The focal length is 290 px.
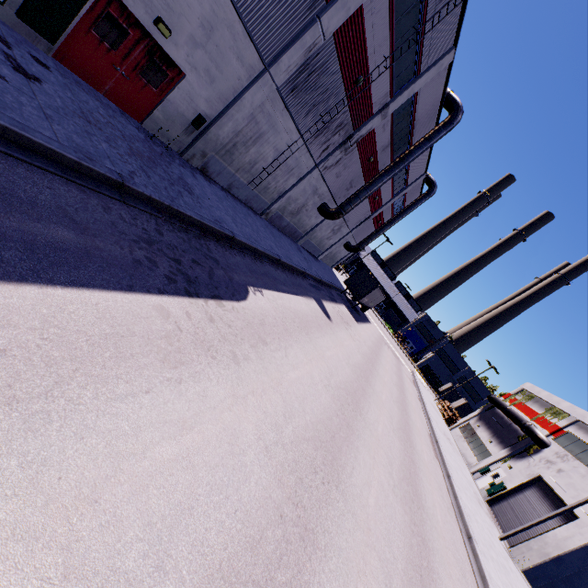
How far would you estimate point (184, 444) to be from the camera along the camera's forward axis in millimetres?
4055

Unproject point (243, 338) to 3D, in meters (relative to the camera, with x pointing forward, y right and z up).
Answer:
(7.42, -1.29, -1.12)

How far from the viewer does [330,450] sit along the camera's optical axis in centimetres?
749

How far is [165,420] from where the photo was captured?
160 inches

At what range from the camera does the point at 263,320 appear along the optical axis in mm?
9312

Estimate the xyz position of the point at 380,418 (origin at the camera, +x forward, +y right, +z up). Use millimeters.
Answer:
(13617, 4021, -5766)

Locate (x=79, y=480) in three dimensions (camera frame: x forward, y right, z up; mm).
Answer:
(2834, -2068, -1802)

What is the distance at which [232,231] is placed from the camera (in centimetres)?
1192

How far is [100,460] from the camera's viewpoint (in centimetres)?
309

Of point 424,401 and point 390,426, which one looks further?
point 424,401

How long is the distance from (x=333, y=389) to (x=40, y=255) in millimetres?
9146

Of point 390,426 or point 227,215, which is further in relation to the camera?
point 390,426

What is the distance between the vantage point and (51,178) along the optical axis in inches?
207

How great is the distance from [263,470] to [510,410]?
3561 cm

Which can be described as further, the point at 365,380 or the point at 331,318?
the point at 331,318

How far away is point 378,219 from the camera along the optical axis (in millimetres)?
36625

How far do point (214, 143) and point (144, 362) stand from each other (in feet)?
37.9

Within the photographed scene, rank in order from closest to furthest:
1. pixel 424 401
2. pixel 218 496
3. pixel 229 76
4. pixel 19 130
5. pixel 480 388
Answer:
pixel 218 496, pixel 19 130, pixel 229 76, pixel 424 401, pixel 480 388

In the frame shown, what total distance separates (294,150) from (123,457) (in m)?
16.8

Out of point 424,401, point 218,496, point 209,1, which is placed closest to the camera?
point 218,496

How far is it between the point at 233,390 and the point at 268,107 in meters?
12.7

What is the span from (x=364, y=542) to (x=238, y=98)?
14717 mm

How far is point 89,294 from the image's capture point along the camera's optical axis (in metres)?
4.34
